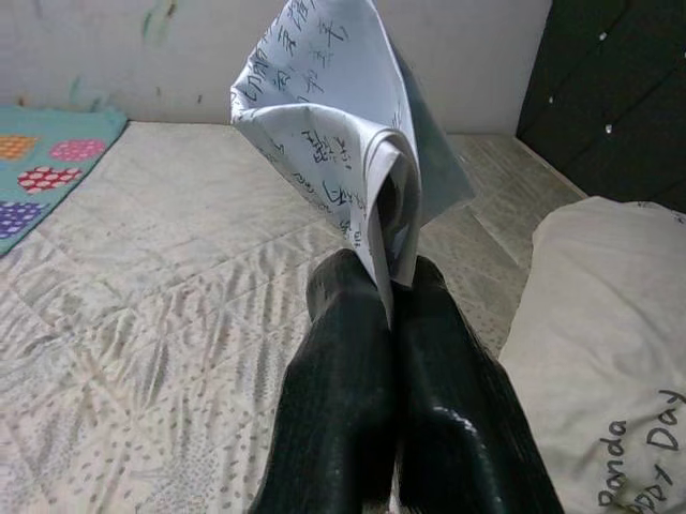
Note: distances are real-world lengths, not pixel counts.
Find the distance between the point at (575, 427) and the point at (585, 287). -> 7.5 inches.
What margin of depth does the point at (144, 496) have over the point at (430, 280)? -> 13.7 inches.
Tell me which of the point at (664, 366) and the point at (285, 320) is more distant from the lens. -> The point at (285, 320).
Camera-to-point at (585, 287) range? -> 21.4 inches.
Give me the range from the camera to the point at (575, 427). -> 16.8 inches.
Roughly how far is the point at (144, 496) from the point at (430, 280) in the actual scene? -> 18.6 inches.
